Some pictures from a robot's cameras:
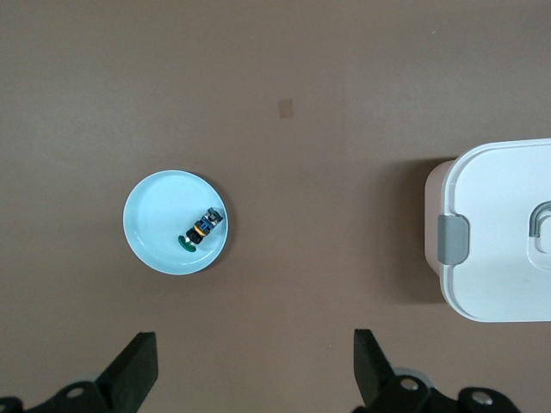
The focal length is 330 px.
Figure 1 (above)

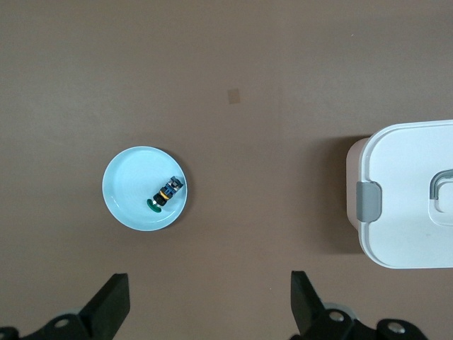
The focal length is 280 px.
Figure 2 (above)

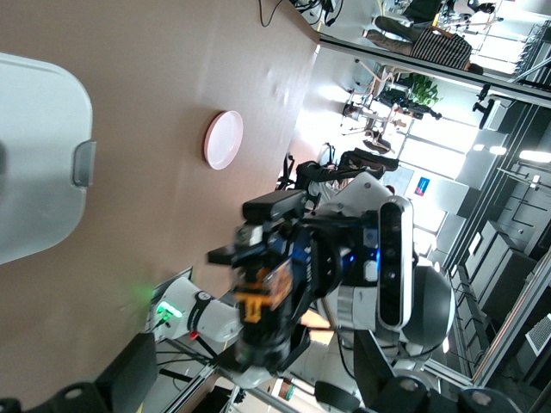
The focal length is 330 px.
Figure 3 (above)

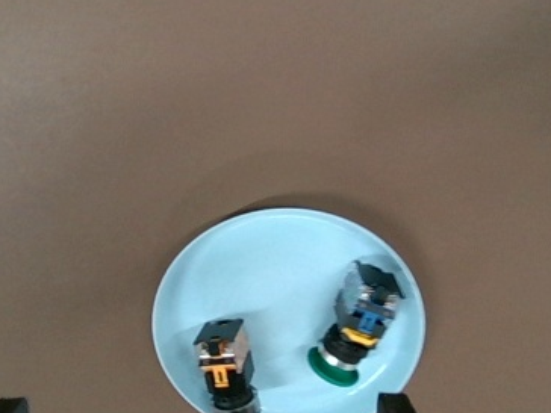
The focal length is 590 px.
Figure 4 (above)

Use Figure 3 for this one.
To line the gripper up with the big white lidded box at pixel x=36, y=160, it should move 271 millimeters to the left and 100 millimeters up.
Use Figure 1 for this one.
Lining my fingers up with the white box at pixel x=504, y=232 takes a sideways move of 294 millimeters to the right.
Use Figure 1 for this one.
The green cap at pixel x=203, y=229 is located 410 millimeters from the end effector's fingertips.
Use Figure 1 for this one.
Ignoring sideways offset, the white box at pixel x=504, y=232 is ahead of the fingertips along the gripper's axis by 255 millimeters.
